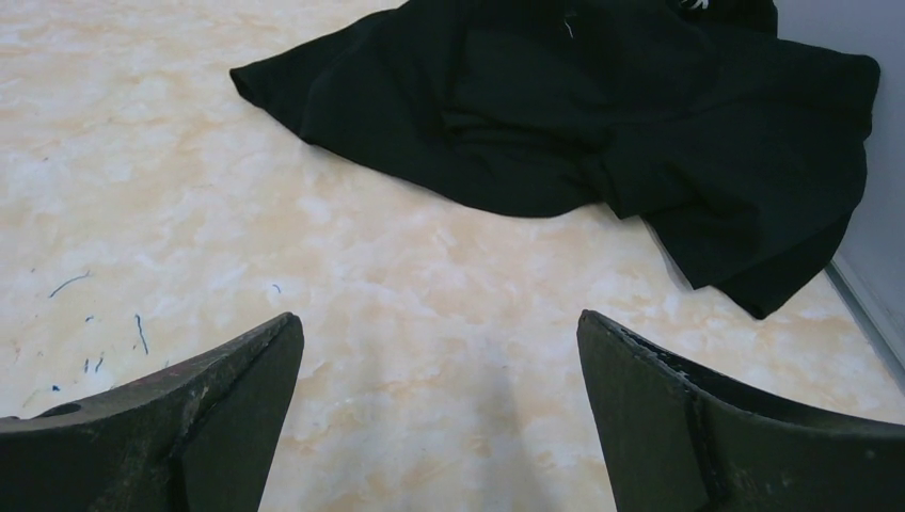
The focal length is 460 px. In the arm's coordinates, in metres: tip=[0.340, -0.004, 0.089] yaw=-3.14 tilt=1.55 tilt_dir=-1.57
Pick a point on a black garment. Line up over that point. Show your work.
Black garment: pixel (541, 107)
Spot straight below the gripper: (436, 411)
Gap right in the image ~ 0.061 m
Gap up in the image ~ 0.178 m
Image right, in the arm's axes = (cos(yaw), sin(yaw)) = (cos(-3.14), sin(-3.14)) = (-1.000, -0.002)
Image up, in the arm's axes = (-sin(yaw), cos(yaw)) = (0.002, -1.000)
Move = gap right * image right + gap up * image up = 0.061 * (-1.000, -0.002) + 0.178 * (0.002, -1.000) = (-0.061, -0.178) m
Goal = tip + move = (0.340, -0.004) + (-0.061, -0.178) = (0.279, -0.182) m
Distance to move = sqrt((-0.061)**2 + (-0.178)**2) = 0.188 m
Lined up before moving (within 0.02 m)? 0.188 >= 0.02, so no
